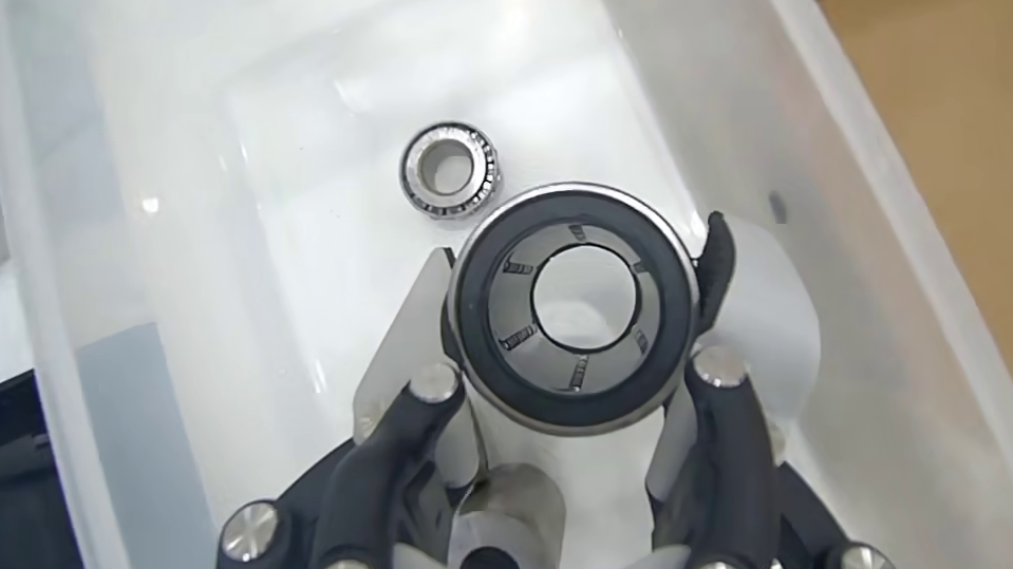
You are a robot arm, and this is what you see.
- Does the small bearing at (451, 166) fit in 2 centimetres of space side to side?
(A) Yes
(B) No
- B
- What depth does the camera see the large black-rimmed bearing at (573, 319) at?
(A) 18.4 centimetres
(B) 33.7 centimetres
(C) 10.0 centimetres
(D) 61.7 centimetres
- A
